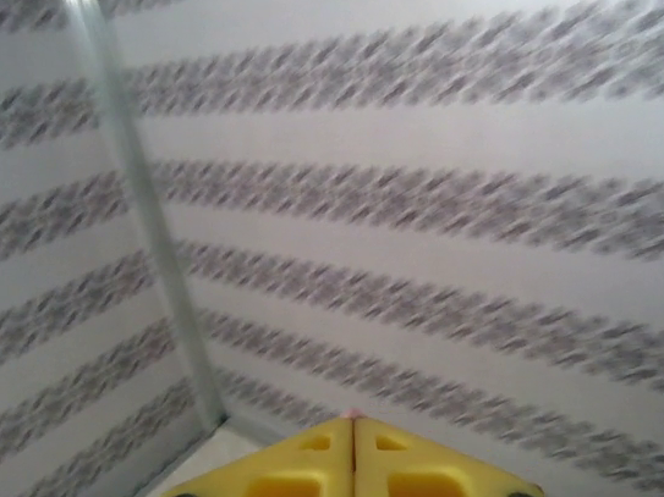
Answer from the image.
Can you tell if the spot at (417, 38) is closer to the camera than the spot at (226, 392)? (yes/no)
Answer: Yes.
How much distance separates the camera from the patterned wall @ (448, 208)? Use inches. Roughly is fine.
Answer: 19 in.
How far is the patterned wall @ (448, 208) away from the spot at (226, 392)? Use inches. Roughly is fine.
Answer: 25 in.
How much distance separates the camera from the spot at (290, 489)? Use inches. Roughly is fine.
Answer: 3 in.
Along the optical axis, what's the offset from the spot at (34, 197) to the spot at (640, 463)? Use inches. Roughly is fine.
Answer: -8 in.
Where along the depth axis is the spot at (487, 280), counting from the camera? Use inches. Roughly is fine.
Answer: 20 in.
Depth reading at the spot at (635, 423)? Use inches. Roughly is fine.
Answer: 18 in.
